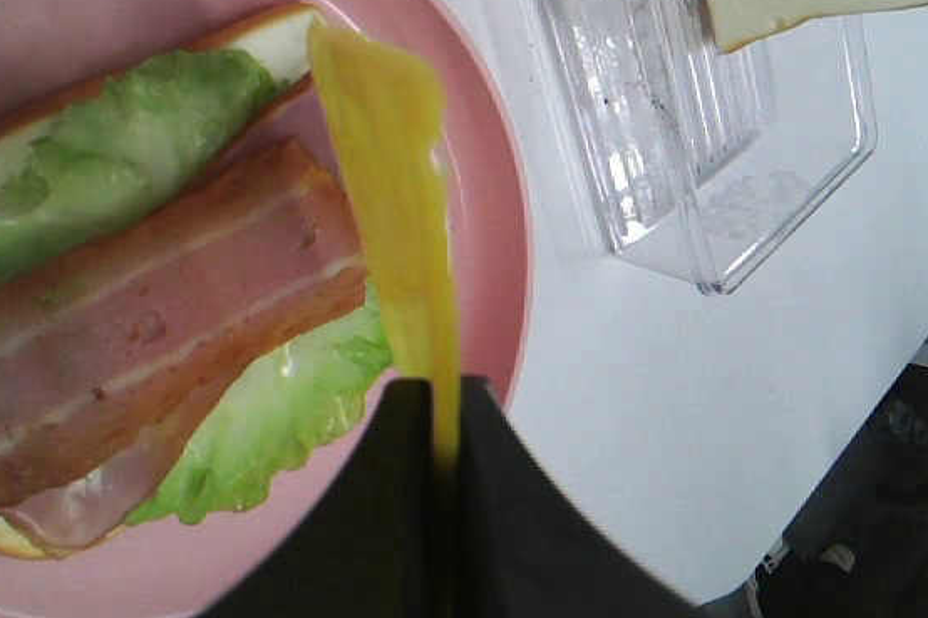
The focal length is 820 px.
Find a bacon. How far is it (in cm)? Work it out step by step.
Location: (29, 381)
Opposite edges: (69, 253), (149, 422)
Size in the image = sqrt((149 - 69)^2 + (422 - 253)^2) = 187 px
Actual size ≈ 4.2 cm
Depth = focal length * actual size / size in the image = 820 * 4.2 / 187 = 18.4 cm
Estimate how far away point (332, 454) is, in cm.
25.4
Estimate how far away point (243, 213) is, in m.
0.198
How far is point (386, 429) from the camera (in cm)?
9.9
